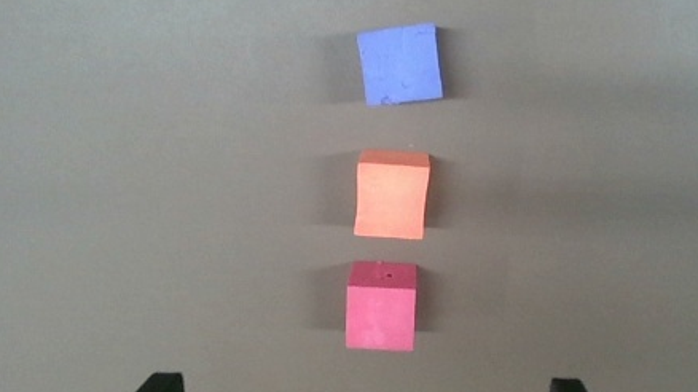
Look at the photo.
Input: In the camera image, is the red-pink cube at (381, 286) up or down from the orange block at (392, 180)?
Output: down
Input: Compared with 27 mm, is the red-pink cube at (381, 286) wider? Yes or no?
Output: yes
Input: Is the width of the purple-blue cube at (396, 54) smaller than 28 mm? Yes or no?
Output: no
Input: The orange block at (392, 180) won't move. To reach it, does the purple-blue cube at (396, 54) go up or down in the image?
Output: down
